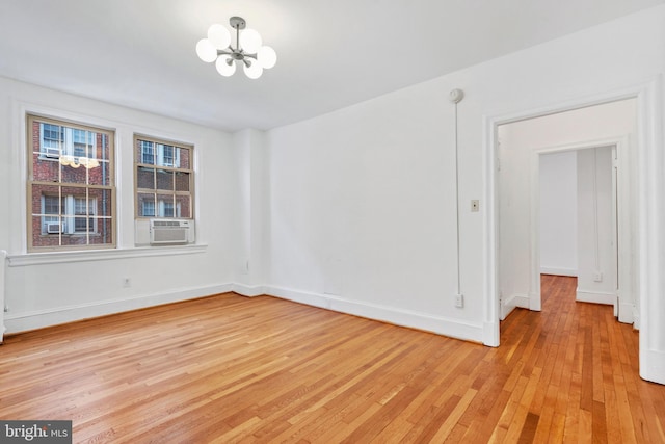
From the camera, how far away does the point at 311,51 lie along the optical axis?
276cm

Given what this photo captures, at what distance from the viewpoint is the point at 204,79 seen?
3287 millimetres

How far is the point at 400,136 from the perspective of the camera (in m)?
3.53

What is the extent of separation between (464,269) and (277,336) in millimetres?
1981

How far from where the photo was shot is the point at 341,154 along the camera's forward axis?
13.5 feet

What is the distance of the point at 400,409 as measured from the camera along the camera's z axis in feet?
6.27

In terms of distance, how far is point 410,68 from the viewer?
305cm

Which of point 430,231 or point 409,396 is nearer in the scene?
point 409,396

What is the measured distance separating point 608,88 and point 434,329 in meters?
2.50

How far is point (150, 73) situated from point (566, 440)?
14.1 feet

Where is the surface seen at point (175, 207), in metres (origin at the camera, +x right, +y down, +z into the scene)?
(-2.41, -0.22, 4.77)

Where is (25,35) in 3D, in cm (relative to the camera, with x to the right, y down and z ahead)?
(-247, -150, 251)

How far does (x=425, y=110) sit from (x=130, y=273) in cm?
421

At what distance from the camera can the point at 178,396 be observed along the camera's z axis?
2.06 metres

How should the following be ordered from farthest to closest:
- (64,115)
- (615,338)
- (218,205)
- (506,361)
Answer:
(218,205) → (64,115) → (615,338) → (506,361)

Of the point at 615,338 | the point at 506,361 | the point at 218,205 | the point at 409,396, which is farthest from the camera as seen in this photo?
the point at 218,205

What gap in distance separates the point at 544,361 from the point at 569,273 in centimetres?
521

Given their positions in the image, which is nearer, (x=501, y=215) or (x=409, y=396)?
(x=409, y=396)

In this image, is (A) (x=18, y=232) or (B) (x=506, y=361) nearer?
(B) (x=506, y=361)

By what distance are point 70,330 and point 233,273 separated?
2.26 m

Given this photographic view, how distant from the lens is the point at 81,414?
6.12 ft

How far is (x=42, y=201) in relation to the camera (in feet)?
11.8

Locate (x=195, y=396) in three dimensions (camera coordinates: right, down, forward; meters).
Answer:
(-0.90, 1.15, 2.06)
